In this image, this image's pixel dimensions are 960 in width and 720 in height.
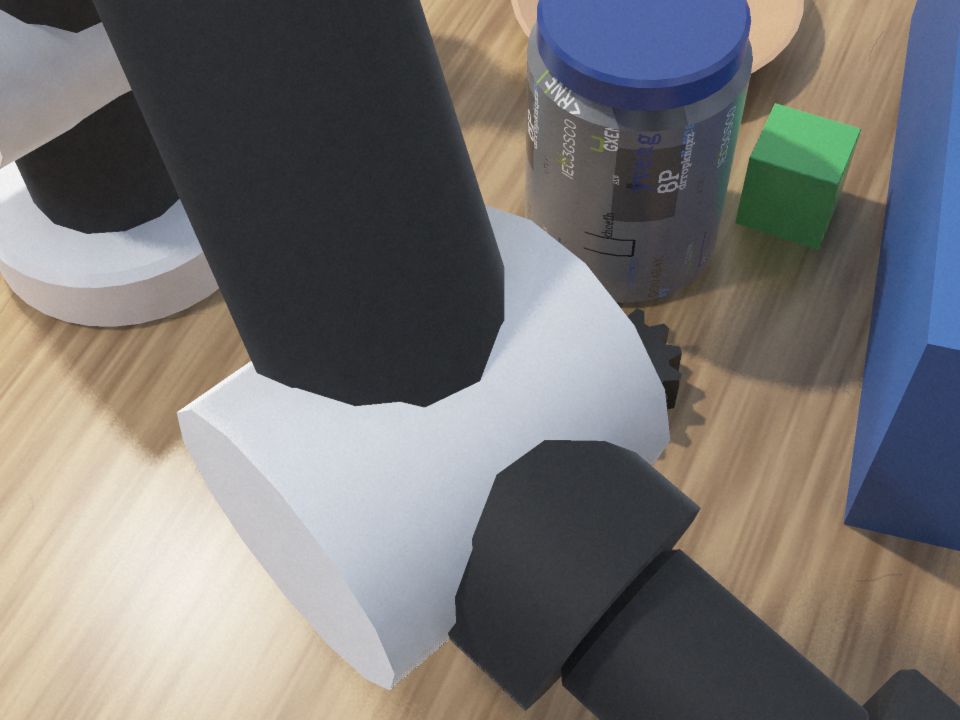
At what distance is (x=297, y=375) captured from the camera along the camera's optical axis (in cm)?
31.3

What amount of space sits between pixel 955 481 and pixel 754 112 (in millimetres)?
238

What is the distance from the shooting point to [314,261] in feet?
0.963

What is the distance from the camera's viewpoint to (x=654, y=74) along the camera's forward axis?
0.448 meters

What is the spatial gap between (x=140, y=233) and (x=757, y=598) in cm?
29.0

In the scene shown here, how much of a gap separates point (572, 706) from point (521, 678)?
0.453 ft

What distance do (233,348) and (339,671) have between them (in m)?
0.154

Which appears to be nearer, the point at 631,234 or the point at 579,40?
the point at 579,40

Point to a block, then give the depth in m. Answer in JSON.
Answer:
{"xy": [796, 175], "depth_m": 0.537}

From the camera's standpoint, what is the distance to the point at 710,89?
0.457m

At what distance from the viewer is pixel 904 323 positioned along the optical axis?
446mm

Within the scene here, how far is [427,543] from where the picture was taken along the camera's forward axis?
0.310 metres

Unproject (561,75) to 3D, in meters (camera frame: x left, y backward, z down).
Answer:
(-0.030, -0.463, -0.104)

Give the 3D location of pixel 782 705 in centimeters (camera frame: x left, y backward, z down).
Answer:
(-7.4, -31.0, 8.4)

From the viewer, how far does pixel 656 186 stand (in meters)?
0.485

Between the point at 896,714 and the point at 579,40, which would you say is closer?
the point at 896,714

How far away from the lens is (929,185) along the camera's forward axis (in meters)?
0.459

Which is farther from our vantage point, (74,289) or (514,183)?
(514,183)
